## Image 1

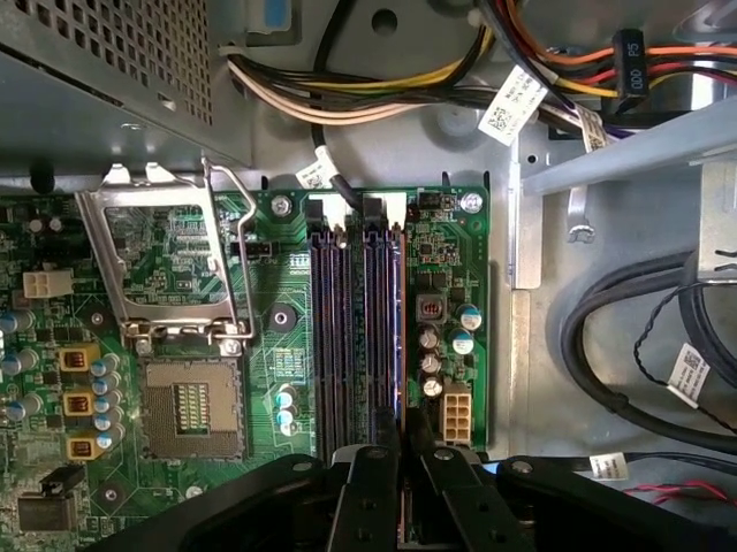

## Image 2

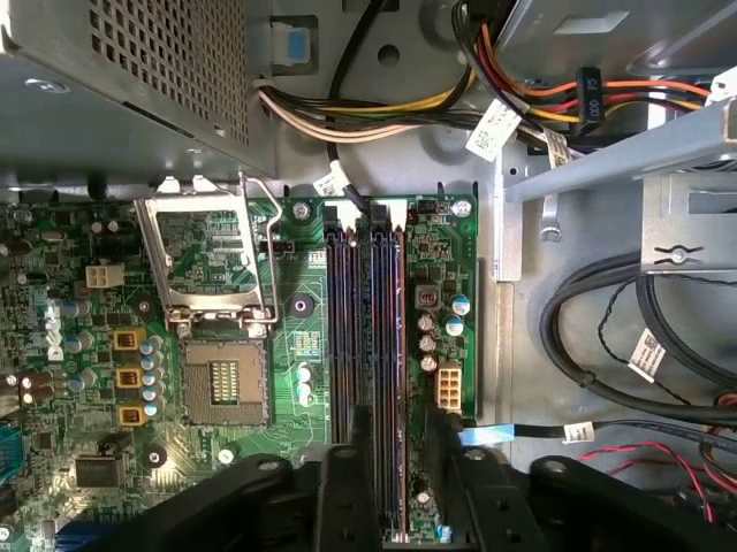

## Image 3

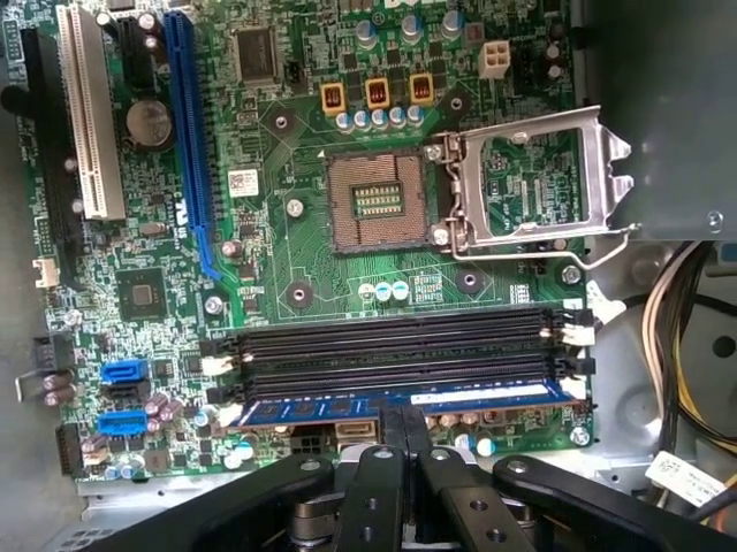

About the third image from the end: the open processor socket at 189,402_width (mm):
39
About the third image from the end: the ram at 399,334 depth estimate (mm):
159
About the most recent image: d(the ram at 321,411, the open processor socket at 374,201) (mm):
92
